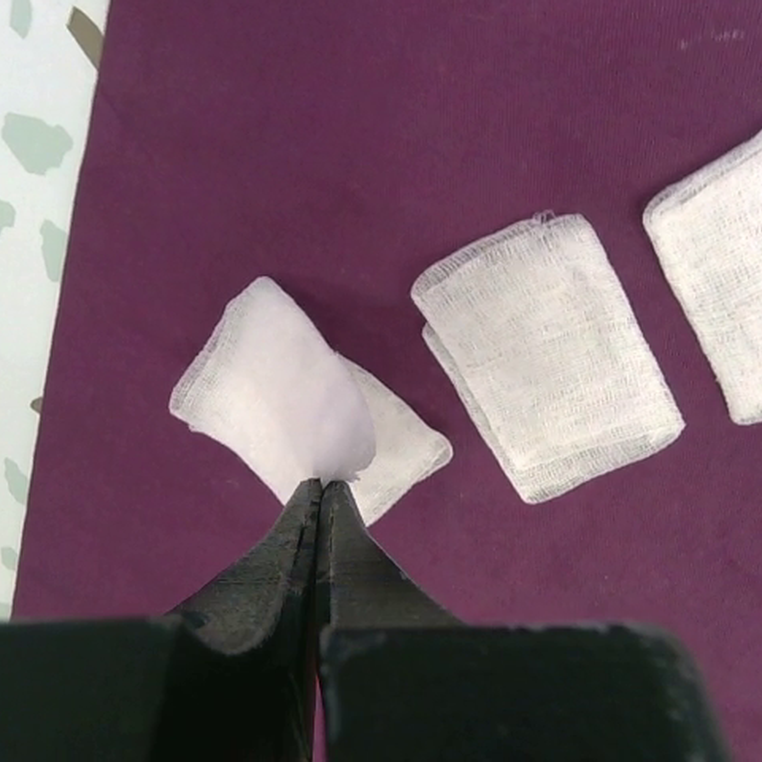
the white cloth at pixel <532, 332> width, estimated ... 0.049 m.
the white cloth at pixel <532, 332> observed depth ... 0.163 m.
